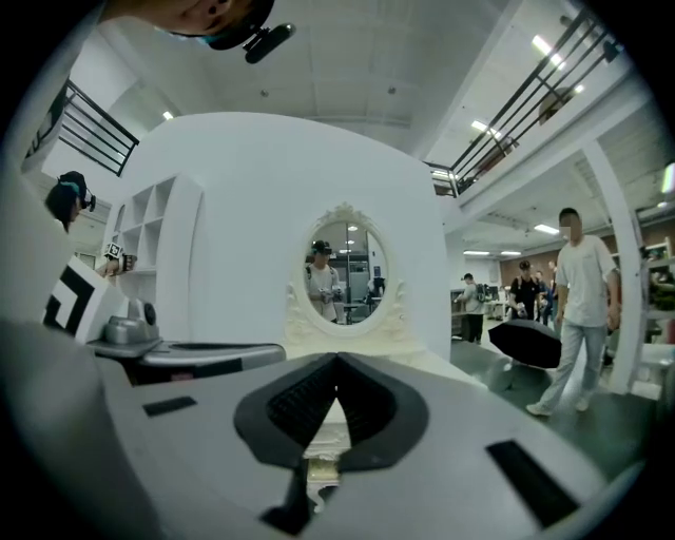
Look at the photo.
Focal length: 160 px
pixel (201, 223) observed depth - 79.5 centimeters.
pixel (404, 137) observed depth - 338.2 centimeters.
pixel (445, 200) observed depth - 246.2 centimeters.
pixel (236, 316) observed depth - 75.5 centimeters.
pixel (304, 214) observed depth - 83.7 centimeters.
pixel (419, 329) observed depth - 76.7 centimeters.
